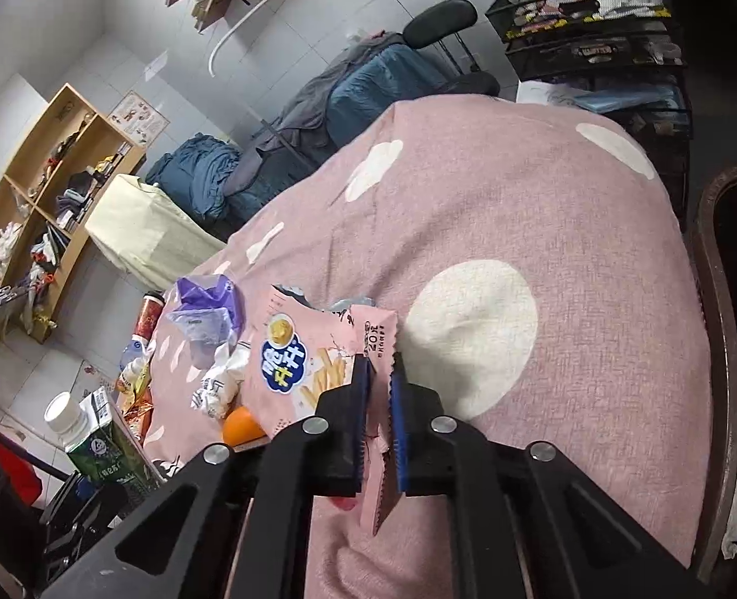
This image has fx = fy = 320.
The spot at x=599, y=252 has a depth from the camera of one hundred four millimetres.
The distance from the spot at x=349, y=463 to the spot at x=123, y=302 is two thousand four hundred nine millimetres.
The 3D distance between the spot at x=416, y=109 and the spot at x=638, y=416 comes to two hundred eighty-four millimetres.
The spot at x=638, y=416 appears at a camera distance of seventy-one millimetres.
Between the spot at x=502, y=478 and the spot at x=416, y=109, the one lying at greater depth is the spot at x=416, y=109.
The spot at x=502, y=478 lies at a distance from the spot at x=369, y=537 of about eighty-seven millimetres.
